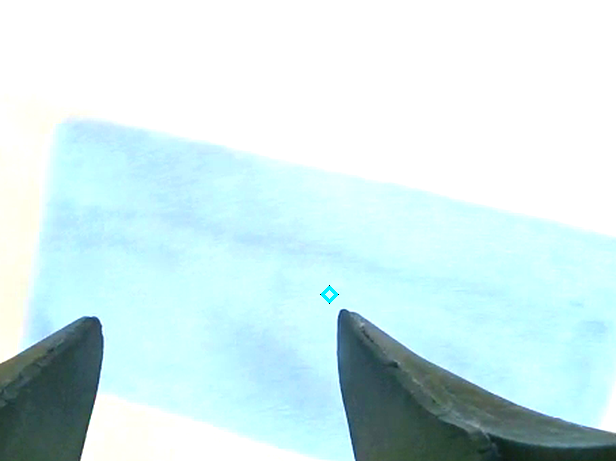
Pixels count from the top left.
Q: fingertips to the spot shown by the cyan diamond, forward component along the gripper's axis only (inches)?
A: The approach-axis offset between the TCP and the spot shown by the cyan diamond is 2.4 inches.
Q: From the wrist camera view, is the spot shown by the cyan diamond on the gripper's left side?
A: No.
